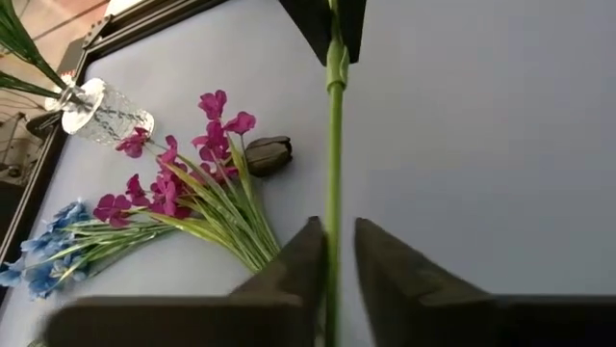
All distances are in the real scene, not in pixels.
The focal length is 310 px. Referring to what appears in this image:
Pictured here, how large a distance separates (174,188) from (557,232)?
27.7cm

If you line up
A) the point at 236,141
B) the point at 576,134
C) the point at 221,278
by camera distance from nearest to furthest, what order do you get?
1. the point at 576,134
2. the point at 221,278
3. the point at 236,141

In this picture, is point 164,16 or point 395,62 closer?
point 395,62

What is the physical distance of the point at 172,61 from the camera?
0.440m

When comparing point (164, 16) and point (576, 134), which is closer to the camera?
point (576, 134)

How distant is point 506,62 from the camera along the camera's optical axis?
0.756 feet

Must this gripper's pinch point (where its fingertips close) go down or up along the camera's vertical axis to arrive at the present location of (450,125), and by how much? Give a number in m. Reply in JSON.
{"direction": "up", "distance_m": 0.057}

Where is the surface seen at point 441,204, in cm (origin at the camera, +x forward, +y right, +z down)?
(21.5, 9.0, 1.9)

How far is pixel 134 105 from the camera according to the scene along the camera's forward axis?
389 millimetres

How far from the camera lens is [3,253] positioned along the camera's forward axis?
42.7 centimetres

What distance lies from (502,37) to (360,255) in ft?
0.779

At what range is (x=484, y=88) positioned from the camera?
0.231m

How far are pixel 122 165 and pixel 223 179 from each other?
21.6 centimetres

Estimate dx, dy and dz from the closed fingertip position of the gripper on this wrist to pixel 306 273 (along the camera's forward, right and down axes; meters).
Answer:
(-0.041, -0.011, 0.002)

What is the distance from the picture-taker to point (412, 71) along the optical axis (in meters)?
0.262

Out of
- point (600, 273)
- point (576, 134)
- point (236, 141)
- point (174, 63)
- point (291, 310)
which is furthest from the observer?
point (174, 63)

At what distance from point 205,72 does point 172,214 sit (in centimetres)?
20.5

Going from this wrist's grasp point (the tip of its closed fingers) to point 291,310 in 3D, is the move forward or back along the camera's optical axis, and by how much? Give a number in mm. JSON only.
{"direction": "back", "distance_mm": 71}

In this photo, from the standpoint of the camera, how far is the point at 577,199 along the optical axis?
182 millimetres

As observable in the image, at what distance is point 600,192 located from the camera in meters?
0.179

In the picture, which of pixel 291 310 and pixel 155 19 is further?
pixel 155 19

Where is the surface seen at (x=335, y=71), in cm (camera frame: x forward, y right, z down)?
(11.1, 0.9, -3.7)

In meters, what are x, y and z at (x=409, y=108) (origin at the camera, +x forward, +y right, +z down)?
(0.251, 0.080, -0.055)

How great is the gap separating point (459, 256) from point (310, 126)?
16.4 cm

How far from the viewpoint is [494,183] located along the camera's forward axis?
20.5 cm

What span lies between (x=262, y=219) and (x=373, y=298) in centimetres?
18.6

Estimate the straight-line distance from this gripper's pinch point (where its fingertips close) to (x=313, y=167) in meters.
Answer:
0.165
